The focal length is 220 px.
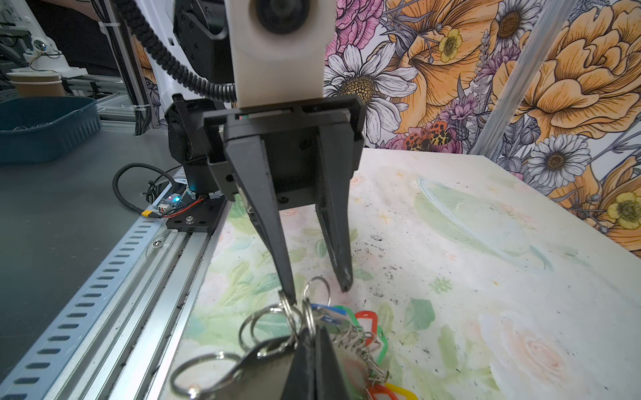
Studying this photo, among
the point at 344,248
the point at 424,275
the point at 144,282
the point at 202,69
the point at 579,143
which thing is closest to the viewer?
the point at 344,248

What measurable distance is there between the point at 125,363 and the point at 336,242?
24.3cm

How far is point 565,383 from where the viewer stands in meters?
0.224

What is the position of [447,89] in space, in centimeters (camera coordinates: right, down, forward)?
(38.1, -32.6, 64.1)

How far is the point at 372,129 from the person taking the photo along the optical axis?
688 millimetres

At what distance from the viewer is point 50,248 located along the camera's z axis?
293mm

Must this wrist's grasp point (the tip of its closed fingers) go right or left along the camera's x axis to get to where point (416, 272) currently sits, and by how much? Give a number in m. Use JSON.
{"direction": "right", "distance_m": 0.146}

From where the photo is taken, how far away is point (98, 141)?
53.1 cm

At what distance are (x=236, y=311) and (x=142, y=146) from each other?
49.3 centimetres

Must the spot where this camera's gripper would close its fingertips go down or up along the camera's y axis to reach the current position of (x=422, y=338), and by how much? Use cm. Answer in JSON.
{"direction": "down", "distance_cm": 7.9}

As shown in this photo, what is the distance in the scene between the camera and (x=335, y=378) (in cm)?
6.4

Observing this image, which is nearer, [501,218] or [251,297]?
[251,297]

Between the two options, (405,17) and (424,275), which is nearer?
(424,275)

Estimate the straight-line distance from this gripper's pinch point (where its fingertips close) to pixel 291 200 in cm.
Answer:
9.2

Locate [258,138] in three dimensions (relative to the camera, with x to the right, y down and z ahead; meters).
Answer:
(-0.030, -0.036, 0.120)

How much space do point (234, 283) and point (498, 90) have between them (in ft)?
2.765

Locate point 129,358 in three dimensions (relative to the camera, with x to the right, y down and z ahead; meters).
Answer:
(-0.174, 0.130, 0.211)

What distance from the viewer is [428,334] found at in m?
0.249

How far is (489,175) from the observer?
0.594m

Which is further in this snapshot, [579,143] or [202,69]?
[579,143]

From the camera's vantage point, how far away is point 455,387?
0.697 feet

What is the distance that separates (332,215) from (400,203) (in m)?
0.371

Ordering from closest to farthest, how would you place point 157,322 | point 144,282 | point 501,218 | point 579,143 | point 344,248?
point 344,248 → point 157,322 → point 144,282 → point 501,218 → point 579,143

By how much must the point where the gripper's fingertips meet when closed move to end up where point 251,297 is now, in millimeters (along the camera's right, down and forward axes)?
(-72, 44, 170)

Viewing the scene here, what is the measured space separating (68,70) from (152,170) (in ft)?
2.864

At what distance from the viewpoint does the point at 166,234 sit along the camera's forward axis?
1.081ft

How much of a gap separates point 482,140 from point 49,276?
1014 millimetres
